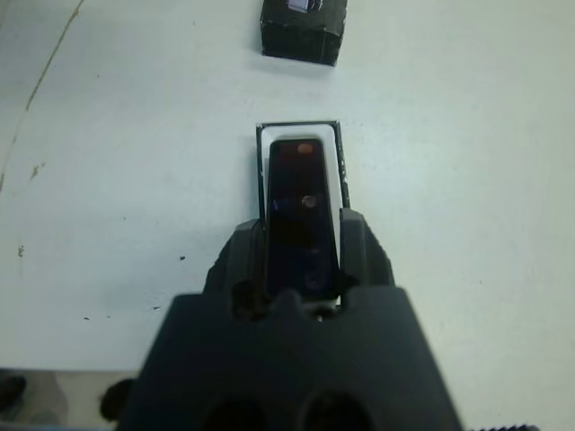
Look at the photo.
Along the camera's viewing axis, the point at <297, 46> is eighteen centimetres out.
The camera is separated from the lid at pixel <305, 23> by seventeen centimetres.
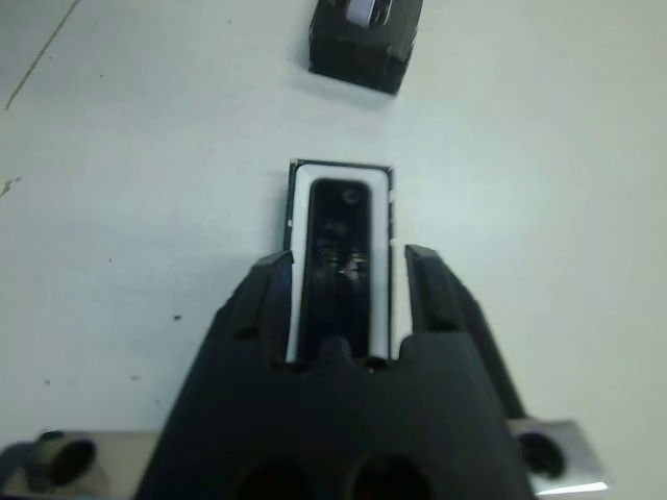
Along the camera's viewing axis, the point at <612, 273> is eighteen centimetres out.
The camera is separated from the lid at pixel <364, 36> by sixteen centimetres.
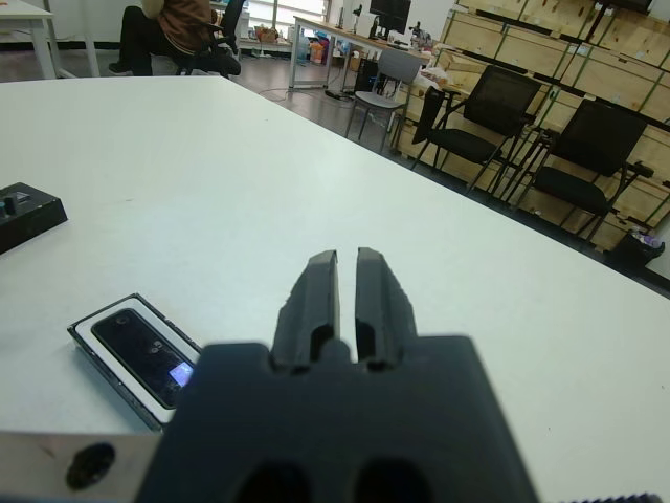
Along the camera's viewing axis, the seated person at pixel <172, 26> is two hundred twenty-eight centimetres out.
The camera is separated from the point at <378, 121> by three hundred forty-five centimetres.
